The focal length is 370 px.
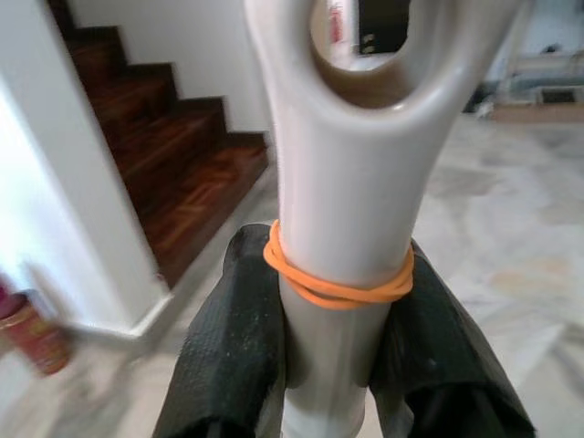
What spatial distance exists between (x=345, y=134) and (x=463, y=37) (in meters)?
0.025

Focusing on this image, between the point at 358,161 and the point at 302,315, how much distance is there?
3.0cm

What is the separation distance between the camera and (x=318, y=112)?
0.066 m

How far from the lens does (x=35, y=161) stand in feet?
2.371

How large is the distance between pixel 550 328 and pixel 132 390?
3.387 ft

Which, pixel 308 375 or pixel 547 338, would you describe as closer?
pixel 308 375

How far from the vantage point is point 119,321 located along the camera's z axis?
93.2 centimetres

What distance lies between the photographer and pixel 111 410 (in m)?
0.864

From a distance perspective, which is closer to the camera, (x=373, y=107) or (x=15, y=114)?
(x=373, y=107)

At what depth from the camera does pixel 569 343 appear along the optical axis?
34.53 inches

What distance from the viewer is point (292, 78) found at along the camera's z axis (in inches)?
2.57

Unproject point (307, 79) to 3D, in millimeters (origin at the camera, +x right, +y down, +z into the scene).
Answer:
(2, -24, 65)

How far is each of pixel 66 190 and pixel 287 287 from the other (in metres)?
0.837

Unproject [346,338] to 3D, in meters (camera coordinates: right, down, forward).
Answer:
(0.009, 0.021, 0.064)

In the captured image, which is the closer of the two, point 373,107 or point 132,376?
point 373,107

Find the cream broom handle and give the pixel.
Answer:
(343, 229)

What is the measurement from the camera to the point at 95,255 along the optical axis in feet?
2.695

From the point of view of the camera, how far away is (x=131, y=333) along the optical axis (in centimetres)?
94.0

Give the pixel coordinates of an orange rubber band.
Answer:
[338,286]
